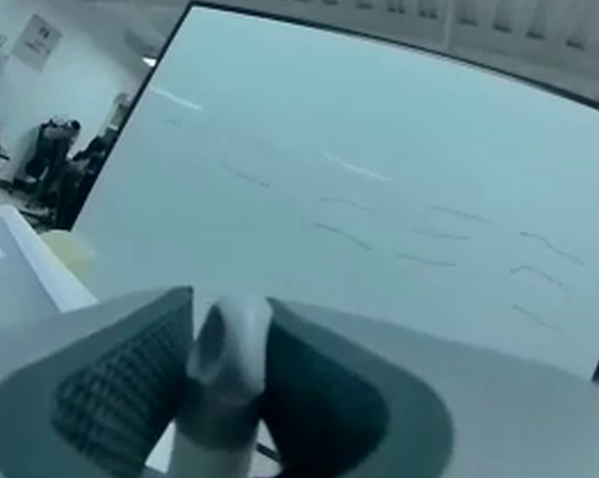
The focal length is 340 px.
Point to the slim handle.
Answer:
[210, 417]

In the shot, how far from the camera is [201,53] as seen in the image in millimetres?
775

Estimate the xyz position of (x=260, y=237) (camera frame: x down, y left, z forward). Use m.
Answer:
(-0.001, 0.079, 0.729)

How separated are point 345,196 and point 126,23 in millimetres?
4844

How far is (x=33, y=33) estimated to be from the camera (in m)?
2.814

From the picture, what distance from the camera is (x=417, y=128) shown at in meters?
0.693

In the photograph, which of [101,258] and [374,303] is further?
[101,258]

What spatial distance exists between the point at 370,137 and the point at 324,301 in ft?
1.123

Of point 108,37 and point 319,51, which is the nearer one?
point 319,51

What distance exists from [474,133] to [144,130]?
77.7cm

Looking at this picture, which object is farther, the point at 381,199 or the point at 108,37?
the point at 108,37

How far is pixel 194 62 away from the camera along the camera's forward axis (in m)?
0.776

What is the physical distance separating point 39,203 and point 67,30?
2.312 metres

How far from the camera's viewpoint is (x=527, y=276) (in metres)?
0.653

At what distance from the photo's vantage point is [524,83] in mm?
663

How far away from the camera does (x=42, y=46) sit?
2.991 m

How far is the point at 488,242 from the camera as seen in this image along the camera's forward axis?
2.186 ft

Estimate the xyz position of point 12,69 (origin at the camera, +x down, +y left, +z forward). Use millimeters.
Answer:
(-1810, 3434, 2835)
